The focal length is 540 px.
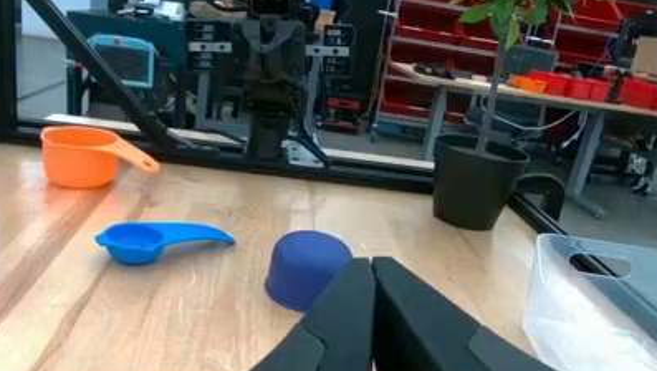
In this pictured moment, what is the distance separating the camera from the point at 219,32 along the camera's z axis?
0.563 meters

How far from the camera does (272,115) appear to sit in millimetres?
717

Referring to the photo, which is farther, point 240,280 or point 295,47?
point 295,47

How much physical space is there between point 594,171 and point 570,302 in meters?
4.098

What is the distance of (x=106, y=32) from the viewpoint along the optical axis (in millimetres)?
2427

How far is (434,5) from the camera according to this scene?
3.903m

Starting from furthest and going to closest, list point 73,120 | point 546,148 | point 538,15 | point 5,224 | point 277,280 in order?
point 546,148
point 73,120
point 538,15
point 5,224
point 277,280

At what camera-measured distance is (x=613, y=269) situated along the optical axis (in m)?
0.468

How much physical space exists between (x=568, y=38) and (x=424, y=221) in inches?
162.93

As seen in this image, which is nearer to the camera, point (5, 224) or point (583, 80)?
point (5, 224)

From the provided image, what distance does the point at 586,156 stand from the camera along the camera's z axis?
355.1cm

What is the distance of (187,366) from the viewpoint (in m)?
0.344

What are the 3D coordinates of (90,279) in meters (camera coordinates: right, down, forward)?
(-0.190, 0.075, 0.421)

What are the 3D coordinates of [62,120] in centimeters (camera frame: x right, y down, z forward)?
(-38.5, -9.4, 76.4)

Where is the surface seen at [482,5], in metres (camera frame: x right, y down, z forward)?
(0.164, -0.191, 0.576)

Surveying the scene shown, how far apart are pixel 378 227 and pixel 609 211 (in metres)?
3.418

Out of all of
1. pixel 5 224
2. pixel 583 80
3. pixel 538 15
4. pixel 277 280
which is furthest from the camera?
pixel 583 80

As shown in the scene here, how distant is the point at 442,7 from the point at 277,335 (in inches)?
153.32

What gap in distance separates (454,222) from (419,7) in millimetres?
3560

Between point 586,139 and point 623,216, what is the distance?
0.544 meters

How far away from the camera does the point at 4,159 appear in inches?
24.55

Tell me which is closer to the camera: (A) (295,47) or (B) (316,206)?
(A) (295,47)

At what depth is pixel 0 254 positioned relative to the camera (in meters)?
0.433
